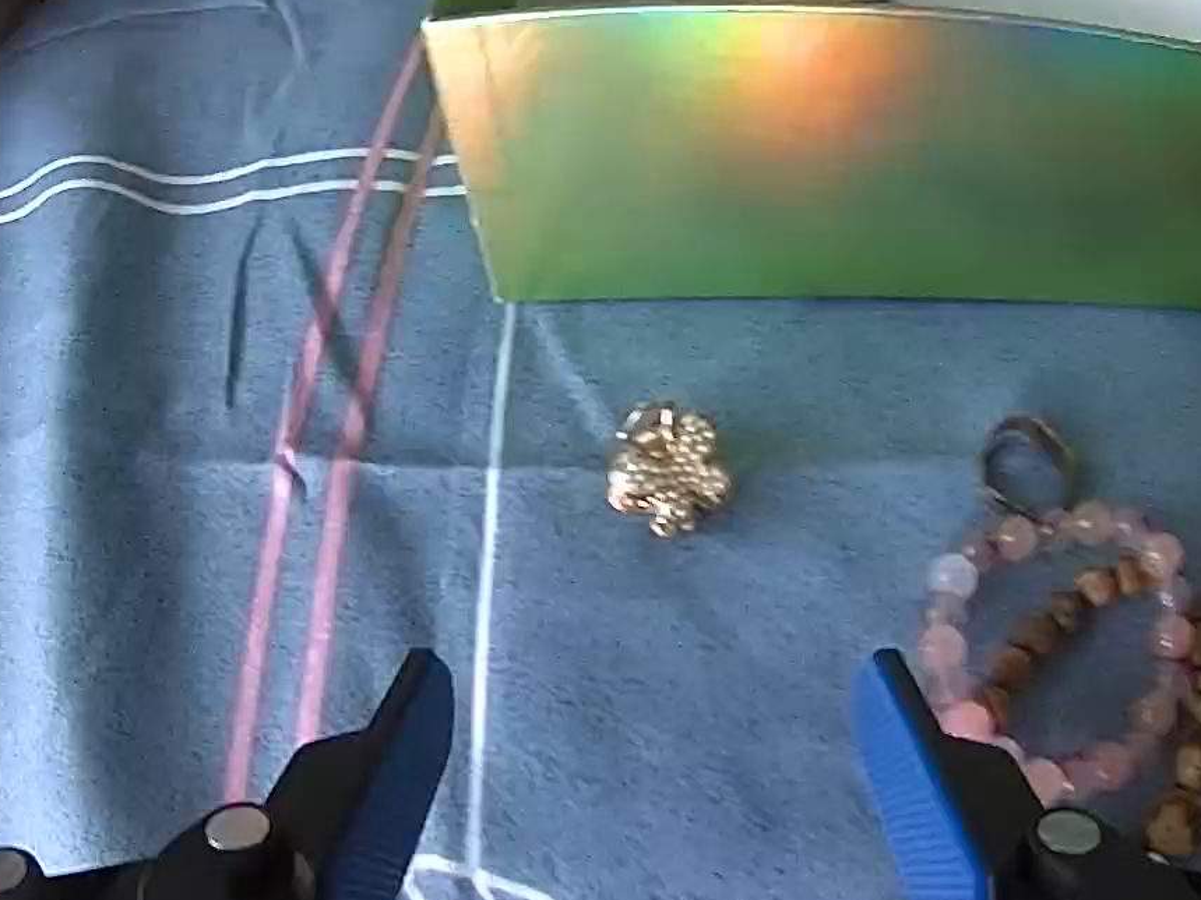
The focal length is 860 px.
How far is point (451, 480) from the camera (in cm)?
16.5
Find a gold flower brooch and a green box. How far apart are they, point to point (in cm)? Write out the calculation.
Gold flower brooch: at (666, 470), depth ~ 15.0 cm
Green box: at (997, 173), depth ~ 14.8 cm
Offset across the image ~ 8.4 cm
Depth offset = 15.0 - 14.8 = 0.2 cm
Total distance = sqrt(offset across the image**2 + depth offset**2) = sqrt(8.4**2 + 0.2**2) = 8.4 cm
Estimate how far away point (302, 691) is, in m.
0.142
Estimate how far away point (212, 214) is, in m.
0.217
